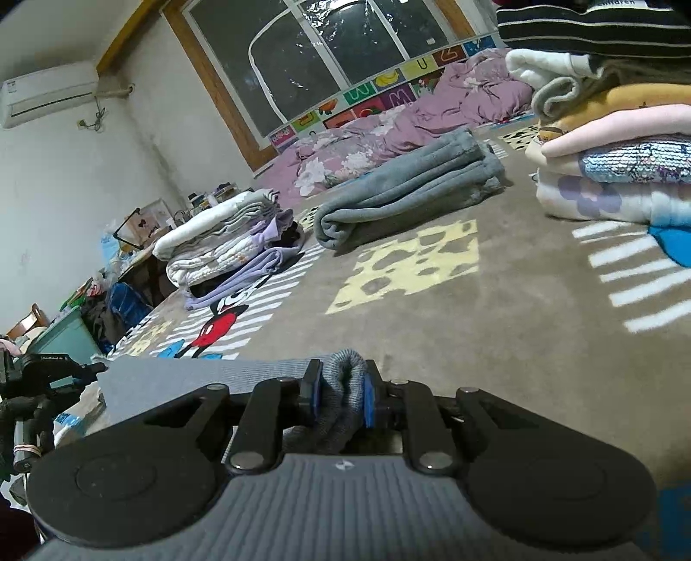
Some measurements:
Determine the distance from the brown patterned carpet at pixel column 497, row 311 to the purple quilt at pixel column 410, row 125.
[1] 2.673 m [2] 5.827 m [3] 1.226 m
3
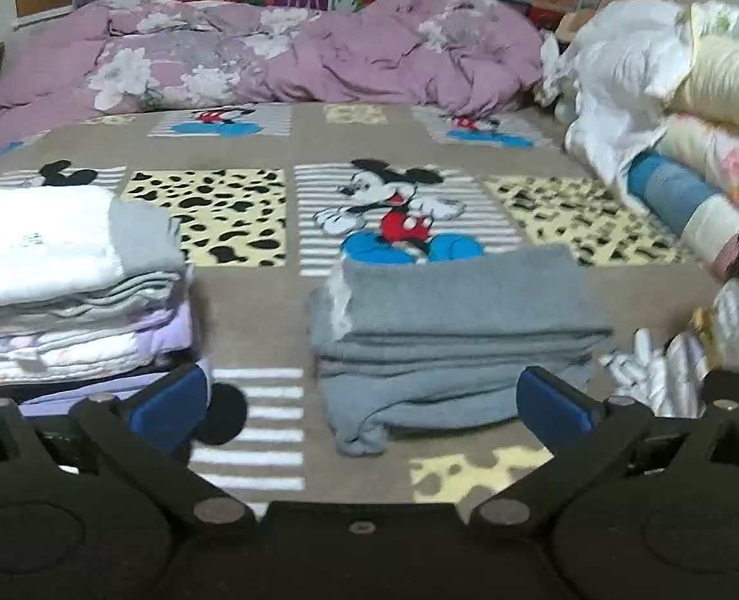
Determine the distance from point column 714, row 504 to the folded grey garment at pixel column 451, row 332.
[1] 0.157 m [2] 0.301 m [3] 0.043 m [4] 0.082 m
2
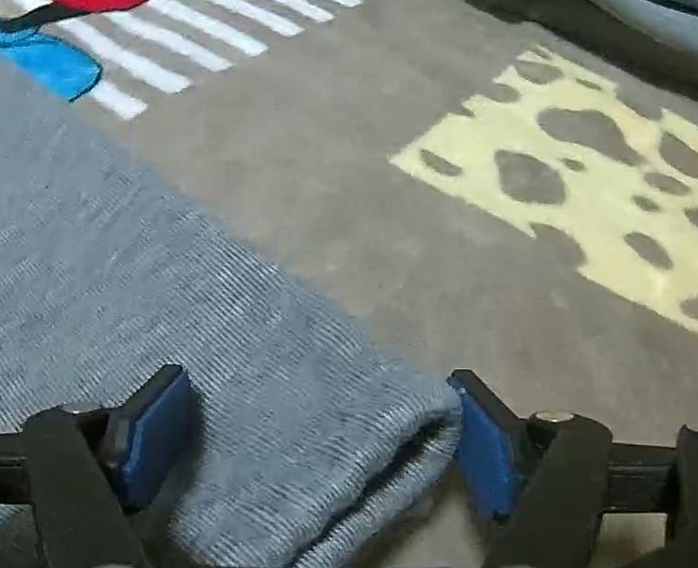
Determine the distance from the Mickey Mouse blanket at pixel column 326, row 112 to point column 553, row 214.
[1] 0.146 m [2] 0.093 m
2
